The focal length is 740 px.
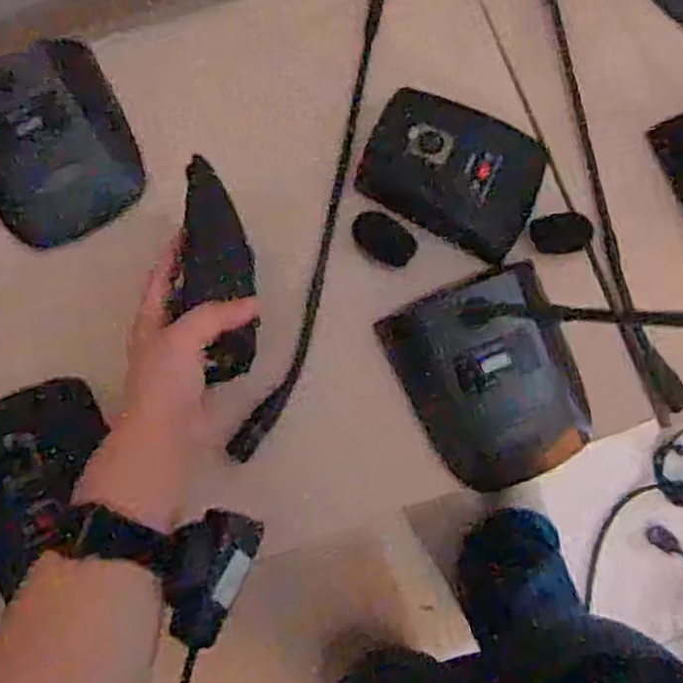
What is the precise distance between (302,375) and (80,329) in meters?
0.190

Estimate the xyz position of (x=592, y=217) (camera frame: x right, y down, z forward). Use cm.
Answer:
(19.9, -9.9, 55.9)

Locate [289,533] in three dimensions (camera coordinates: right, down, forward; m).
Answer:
(-0.034, 0.131, 0.531)

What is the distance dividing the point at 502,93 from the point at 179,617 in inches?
17.67

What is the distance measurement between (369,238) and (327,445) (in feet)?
0.522

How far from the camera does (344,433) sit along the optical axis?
1.796 feet

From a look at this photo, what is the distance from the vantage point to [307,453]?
0.544 metres

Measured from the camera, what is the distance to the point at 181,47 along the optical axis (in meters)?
0.598

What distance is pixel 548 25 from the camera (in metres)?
0.595

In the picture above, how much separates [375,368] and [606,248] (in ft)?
0.666

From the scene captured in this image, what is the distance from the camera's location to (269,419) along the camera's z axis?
21.39 inches

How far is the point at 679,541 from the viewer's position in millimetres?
1187

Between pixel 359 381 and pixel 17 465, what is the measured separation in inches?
8.96

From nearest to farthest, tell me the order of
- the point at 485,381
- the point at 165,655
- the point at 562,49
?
the point at 165,655
the point at 485,381
the point at 562,49

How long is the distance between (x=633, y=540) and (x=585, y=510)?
8.6 centimetres

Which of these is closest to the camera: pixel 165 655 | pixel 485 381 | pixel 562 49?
pixel 165 655

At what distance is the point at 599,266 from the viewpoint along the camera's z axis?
0.557 m

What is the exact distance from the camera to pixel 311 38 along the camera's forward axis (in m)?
0.601

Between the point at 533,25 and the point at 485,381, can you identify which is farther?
the point at 533,25

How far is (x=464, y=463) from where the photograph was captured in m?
0.532

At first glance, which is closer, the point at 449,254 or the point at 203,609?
the point at 203,609

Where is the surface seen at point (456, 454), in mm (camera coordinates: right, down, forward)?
(85, 80, 534)

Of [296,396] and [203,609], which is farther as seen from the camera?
[296,396]
